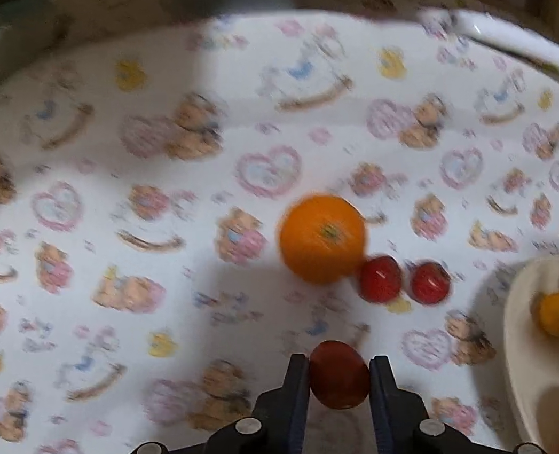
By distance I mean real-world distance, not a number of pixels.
direct distance the spot at pixel (235, 108)–the spot at pixel (94, 119):
74 mm
the spot at pixel (220, 55) compared to the spot at pixel (254, 336), nearer:
The spot at pixel (220, 55)
the spot at pixel (371, 172) camera depth:
195 mm
true distance the spot at pixel (254, 282) to the spot at pixel (220, 55):
125 mm
estimated depth of the spot at pixel (197, 67):
142 mm
the spot at pixel (235, 108) range from camera:
159 mm
